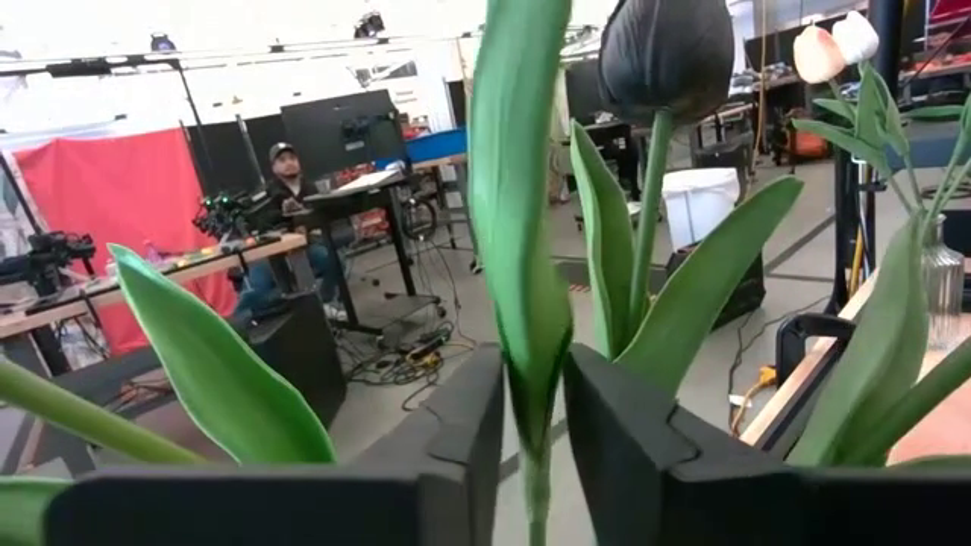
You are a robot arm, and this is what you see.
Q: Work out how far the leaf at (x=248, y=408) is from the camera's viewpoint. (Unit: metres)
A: 0.092 metres
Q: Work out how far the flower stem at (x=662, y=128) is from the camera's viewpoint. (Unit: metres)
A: 0.133 metres
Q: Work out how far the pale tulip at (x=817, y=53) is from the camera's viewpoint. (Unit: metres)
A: 0.418 metres
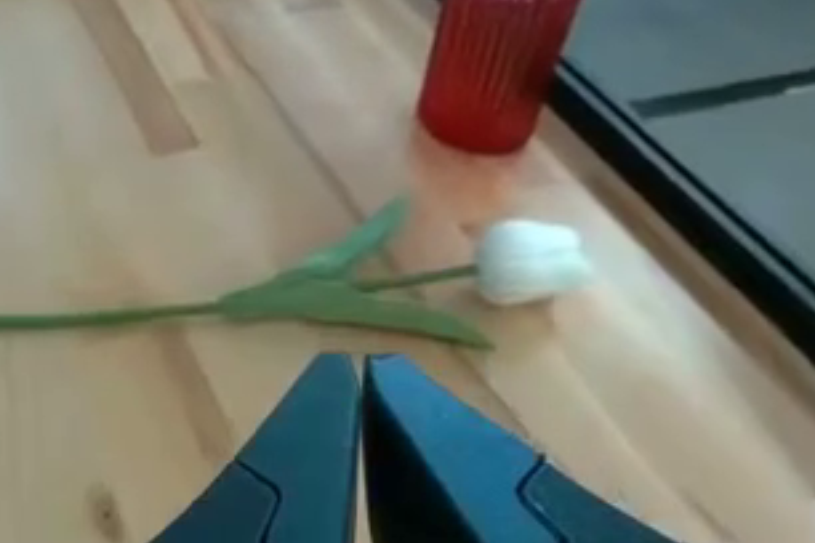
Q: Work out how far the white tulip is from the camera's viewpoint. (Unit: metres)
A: 0.332 metres
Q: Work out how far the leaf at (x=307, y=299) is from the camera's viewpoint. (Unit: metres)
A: 0.332 metres
